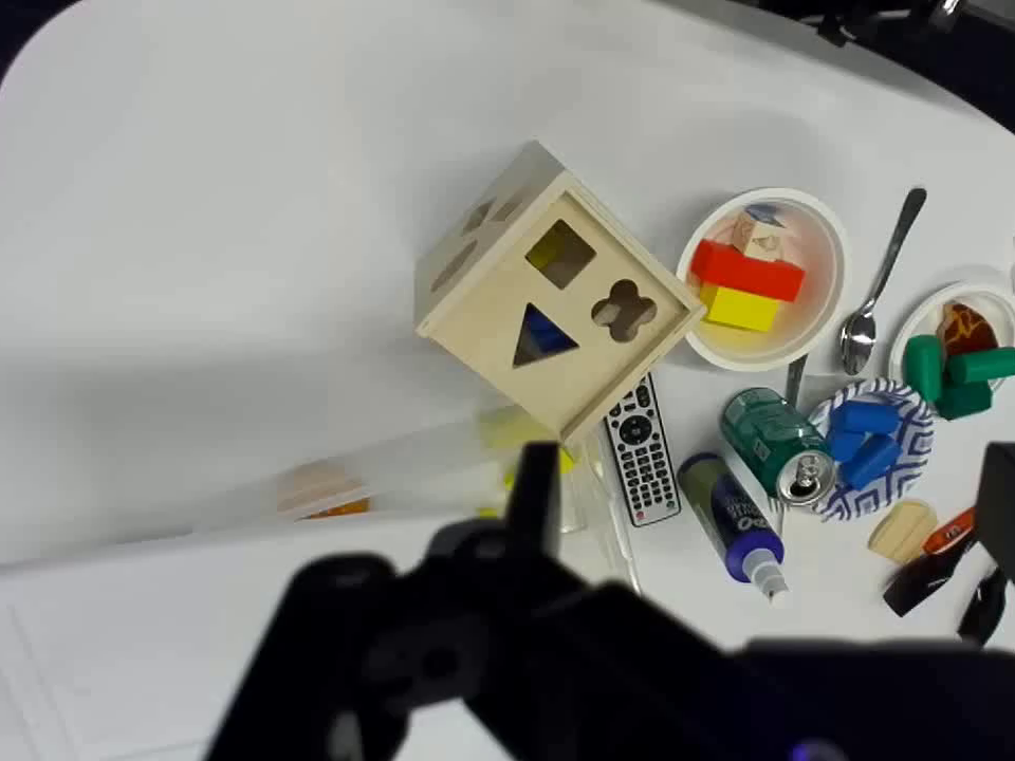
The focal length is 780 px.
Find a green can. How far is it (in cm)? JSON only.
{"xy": [777, 442], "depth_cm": 63.8}
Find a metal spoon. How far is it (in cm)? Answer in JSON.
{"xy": [856, 329], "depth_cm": 70.9}
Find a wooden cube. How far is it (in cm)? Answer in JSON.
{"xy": [552, 304], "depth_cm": 50.4}
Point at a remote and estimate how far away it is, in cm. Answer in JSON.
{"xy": [637, 434], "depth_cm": 69.7}
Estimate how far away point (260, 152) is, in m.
0.558
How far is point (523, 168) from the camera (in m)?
0.560
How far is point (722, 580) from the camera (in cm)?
82.7
